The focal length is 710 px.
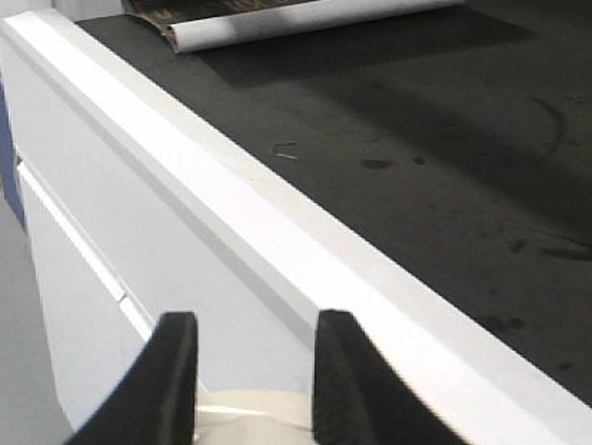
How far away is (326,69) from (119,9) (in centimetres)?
28.8

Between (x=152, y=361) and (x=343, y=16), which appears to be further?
(x=343, y=16)

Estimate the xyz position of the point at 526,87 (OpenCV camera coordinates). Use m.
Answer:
(0.235, -0.138, 0.738)

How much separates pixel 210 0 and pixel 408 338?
61.7 cm

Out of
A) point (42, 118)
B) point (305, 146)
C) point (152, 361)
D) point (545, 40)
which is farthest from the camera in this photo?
point (545, 40)

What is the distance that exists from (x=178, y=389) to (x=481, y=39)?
0.85 metres

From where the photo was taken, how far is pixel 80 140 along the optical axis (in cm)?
69.6

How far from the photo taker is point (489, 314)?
0.43 m

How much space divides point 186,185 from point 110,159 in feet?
0.54

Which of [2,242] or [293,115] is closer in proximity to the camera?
[293,115]

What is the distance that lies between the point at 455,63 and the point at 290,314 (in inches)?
18.15

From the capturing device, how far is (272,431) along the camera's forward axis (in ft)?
0.29

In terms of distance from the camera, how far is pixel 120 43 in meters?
0.79

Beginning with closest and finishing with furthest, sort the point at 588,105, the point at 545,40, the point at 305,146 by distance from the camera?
the point at 305,146
the point at 588,105
the point at 545,40

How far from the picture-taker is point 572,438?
0.34 m

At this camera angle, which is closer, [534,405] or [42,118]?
[534,405]

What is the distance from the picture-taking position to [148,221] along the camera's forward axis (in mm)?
609

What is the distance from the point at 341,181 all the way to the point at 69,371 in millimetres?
692

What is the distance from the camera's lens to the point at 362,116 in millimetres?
664

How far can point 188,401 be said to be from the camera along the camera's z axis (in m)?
0.09

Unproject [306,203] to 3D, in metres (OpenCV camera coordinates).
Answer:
(0.007, -0.013, 0.486)

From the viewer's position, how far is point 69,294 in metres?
0.91

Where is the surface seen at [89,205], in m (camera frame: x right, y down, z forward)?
(-0.218, -0.018, 0.737)
